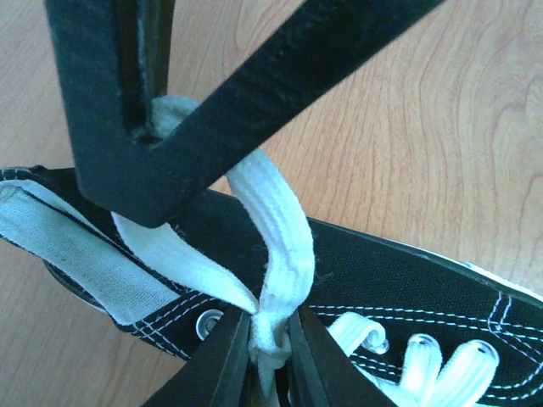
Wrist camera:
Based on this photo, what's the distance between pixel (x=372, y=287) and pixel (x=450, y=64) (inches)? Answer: 6.1 inches
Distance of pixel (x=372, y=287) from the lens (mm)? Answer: 119 millimetres
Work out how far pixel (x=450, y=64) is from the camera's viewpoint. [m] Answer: 0.195 metres
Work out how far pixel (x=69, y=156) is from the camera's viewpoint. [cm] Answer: 19.1 centimetres
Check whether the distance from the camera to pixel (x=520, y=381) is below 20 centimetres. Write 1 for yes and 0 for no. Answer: 1
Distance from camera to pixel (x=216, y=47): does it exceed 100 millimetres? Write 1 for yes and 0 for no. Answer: 1
